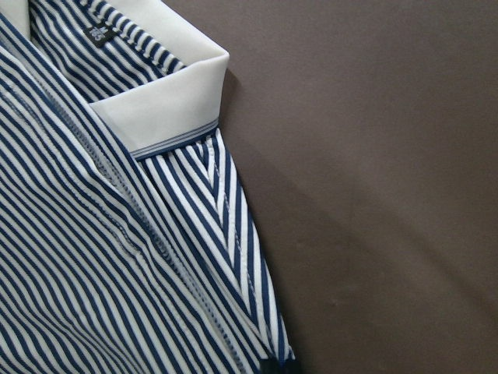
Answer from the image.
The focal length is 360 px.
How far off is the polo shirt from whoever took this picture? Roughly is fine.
The polo shirt sits about 19 centimeters away.
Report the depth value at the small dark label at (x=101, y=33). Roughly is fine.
It's roughly 21 centimeters from the lens.
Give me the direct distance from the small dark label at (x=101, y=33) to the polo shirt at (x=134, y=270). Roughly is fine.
The distance is about 14 centimeters.
